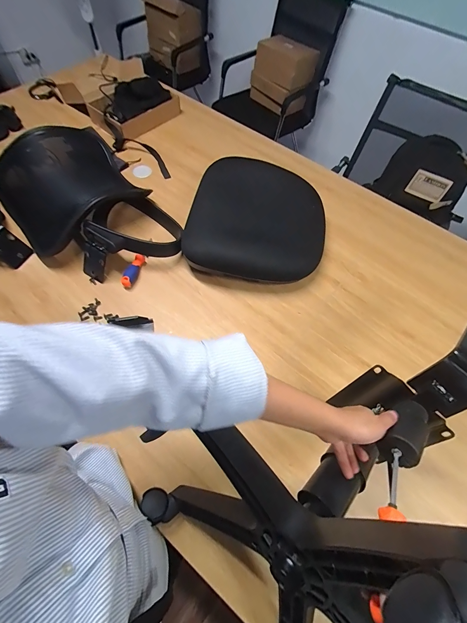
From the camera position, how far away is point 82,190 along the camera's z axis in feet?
3.566

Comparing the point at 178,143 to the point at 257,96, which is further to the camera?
the point at 257,96

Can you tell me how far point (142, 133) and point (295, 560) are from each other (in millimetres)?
1397

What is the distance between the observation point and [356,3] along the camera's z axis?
1524mm

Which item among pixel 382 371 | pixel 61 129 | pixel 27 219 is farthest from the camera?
pixel 27 219

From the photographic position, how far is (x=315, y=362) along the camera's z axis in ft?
2.397

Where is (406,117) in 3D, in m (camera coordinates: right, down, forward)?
(0.717, -0.805, 1.165)

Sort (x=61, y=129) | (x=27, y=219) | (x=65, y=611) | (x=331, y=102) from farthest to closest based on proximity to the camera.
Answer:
(x=331, y=102)
(x=27, y=219)
(x=61, y=129)
(x=65, y=611)

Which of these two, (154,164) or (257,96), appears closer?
(154,164)

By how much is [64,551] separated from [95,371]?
7.46 inches

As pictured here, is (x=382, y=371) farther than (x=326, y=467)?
Yes

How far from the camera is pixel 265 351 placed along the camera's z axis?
0.736m

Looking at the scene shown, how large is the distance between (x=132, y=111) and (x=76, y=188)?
40.6 cm

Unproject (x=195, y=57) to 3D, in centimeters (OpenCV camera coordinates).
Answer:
(-27.8, -184.7, 204.0)

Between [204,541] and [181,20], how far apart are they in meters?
2.819

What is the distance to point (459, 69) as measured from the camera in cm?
162.1

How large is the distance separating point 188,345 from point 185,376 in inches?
1.53

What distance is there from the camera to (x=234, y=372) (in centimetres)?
30.9

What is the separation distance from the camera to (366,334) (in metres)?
0.782

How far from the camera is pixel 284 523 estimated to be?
0.355m

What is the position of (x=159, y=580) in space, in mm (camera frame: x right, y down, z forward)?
(-127, 465, 485)

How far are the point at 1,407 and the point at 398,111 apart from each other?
1561mm

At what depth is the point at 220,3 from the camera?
1.883 m
